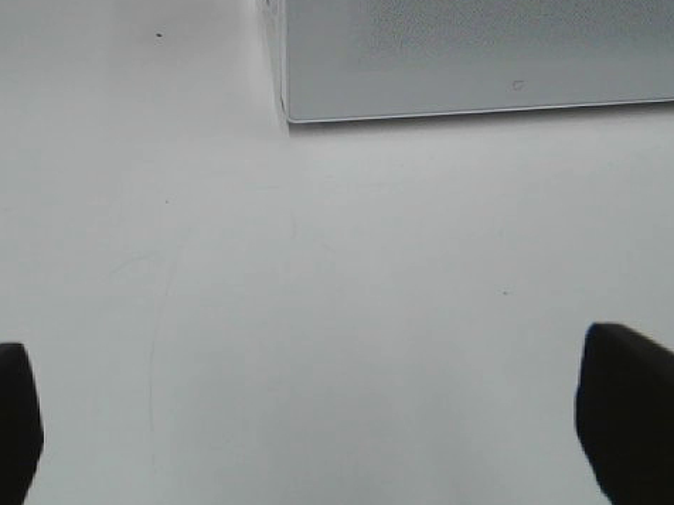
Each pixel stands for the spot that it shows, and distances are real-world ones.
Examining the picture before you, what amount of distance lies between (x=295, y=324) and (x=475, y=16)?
23.7cm

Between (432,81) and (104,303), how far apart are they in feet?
0.896

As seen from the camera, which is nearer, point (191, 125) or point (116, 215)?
point (116, 215)

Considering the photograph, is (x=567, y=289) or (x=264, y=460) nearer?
(x=264, y=460)

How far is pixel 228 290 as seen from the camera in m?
0.435

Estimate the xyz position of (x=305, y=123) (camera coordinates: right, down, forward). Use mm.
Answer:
(-25, -99, 535)

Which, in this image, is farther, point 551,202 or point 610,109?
point 610,109

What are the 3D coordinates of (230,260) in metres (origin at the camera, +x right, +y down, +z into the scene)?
(-0.069, 0.005, 0.450)

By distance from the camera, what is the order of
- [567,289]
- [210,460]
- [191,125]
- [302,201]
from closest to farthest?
[210,460] → [567,289] → [302,201] → [191,125]

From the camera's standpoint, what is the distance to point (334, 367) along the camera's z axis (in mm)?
404

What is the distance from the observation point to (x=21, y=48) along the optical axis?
0.587 m

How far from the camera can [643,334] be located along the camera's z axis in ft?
1.397

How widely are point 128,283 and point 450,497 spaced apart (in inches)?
8.96

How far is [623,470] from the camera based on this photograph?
0.112 meters

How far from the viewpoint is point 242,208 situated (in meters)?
0.479

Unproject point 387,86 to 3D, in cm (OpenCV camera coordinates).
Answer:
(3.6, -11.9, 49.9)

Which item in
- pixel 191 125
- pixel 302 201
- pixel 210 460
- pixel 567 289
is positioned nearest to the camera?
pixel 210 460

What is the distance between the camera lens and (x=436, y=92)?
1.679 ft

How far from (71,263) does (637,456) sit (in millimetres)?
400

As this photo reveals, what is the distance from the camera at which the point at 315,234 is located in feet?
1.529

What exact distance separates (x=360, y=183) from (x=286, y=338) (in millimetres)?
139

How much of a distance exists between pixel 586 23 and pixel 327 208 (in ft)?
0.712

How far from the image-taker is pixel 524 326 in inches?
16.77
